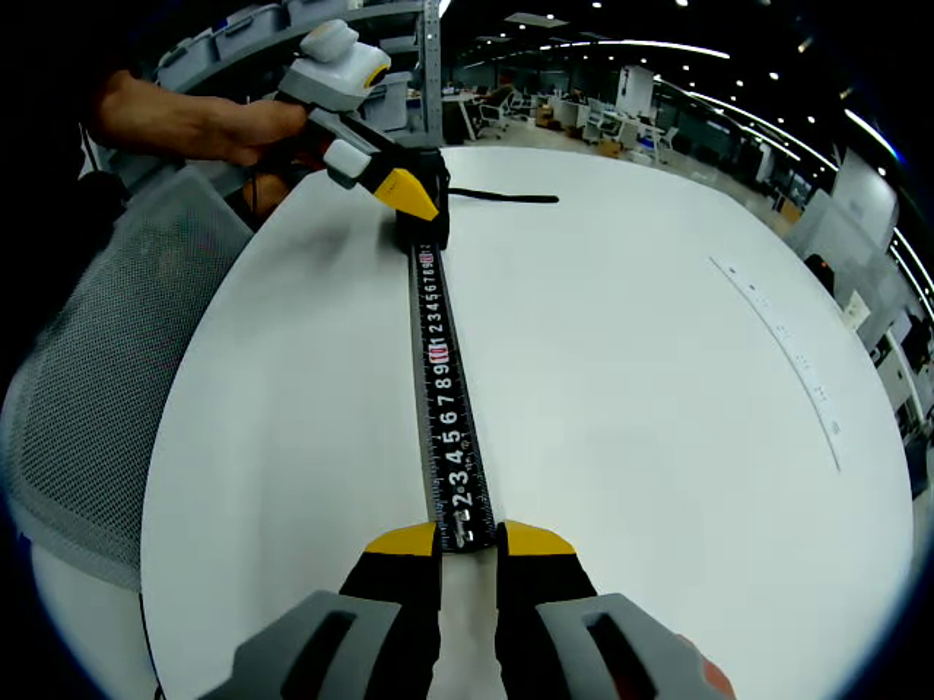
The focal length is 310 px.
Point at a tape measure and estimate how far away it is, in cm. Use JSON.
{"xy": [464, 521], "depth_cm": 11.2}
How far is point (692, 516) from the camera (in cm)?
12.4
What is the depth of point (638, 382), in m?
0.18
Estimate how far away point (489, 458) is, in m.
0.15
